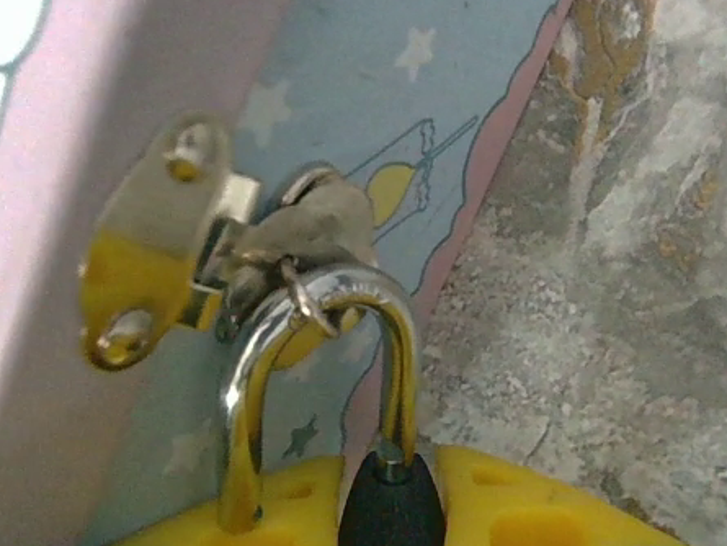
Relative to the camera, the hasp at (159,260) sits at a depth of 5 cm.
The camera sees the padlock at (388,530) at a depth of 7 cm.
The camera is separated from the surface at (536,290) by 10 cm.
